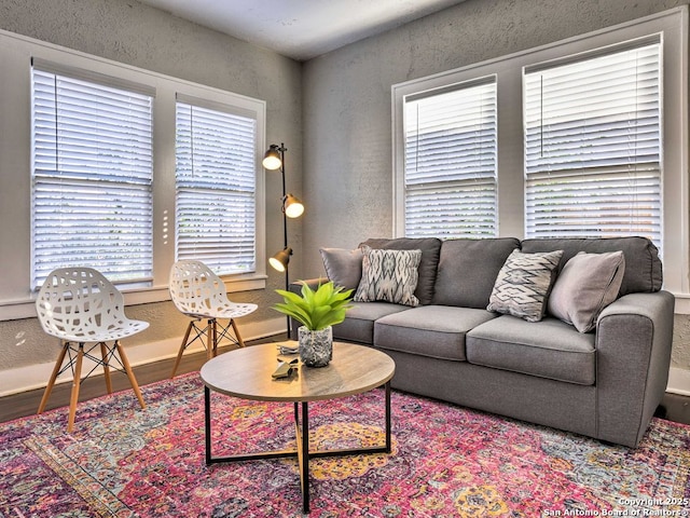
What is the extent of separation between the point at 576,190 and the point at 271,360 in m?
2.41

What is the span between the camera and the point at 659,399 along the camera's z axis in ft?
7.89

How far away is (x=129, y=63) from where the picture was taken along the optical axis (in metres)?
3.51

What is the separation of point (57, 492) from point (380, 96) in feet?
12.3

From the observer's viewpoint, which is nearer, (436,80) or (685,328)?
(685,328)

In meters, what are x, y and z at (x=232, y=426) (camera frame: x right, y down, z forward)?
(-0.59, 0.88, 2.38)

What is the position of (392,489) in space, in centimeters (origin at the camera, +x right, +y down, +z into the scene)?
(19, 90, 178)

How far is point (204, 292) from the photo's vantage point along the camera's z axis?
144 inches

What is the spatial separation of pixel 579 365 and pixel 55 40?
3.81m

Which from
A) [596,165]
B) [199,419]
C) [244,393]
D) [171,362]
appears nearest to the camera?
[244,393]

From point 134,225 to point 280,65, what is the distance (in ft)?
7.55

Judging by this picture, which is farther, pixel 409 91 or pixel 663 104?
pixel 409 91

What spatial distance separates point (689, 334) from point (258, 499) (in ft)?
8.86

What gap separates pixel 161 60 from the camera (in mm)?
3707

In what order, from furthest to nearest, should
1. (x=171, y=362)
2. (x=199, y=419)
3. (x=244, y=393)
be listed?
(x=171, y=362) > (x=199, y=419) > (x=244, y=393)

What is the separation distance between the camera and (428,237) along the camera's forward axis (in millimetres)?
3697

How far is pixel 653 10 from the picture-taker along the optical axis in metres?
2.84

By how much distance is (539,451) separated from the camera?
2064 millimetres

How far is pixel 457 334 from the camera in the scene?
2549 millimetres

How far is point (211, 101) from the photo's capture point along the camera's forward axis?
4.04 metres

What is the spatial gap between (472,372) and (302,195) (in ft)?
9.86

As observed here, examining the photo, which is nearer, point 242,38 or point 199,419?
point 199,419

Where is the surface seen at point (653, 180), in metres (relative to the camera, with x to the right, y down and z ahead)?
(1.95, -0.49, 2.87)
